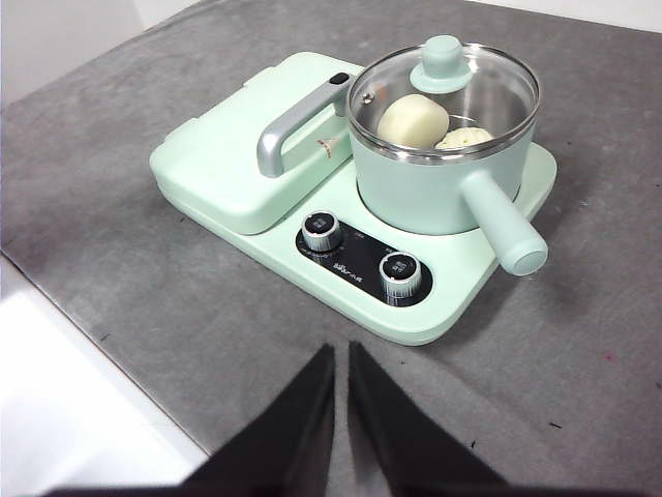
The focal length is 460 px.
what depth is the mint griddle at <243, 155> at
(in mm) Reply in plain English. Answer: From where the picture was taken, the mint griddle at <243, 155> is about 460 millimeters away.
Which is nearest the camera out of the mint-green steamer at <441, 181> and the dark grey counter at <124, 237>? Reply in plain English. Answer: Depth-wise, of the mint-green steamer at <441, 181> and the dark grey counter at <124, 237>, the nearer is the mint-green steamer.
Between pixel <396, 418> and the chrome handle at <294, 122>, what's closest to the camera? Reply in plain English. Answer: Of pixel <396, 418> and the chrome handle at <294, 122>, the lower depth value goes to pixel <396, 418>.
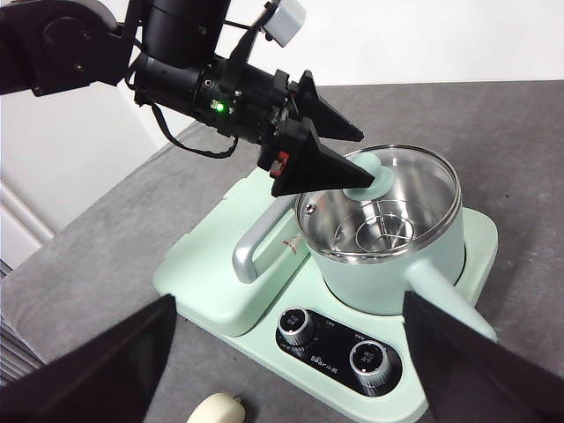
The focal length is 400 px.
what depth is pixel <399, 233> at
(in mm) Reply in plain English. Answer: From where the picture was taken, pixel <399, 233> is about 390 millimeters away.
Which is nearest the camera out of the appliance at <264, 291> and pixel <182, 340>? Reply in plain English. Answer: Depth-wise, of the appliance at <264, 291> and pixel <182, 340>, the nearer is the appliance at <264, 291>.
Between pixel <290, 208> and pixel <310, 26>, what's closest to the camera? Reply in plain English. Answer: Of pixel <290, 208> and pixel <310, 26>, the lower depth value goes to pixel <290, 208>.
